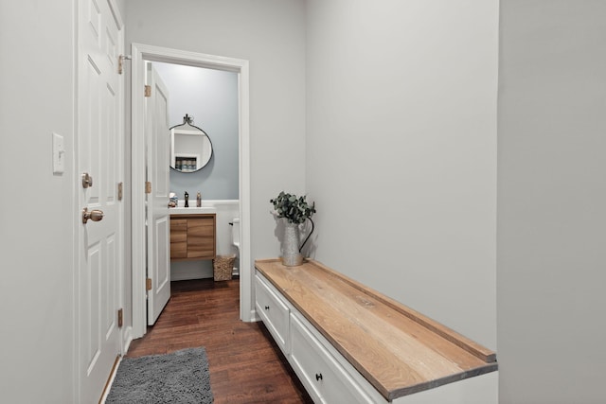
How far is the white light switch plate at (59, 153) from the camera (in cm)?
102.4
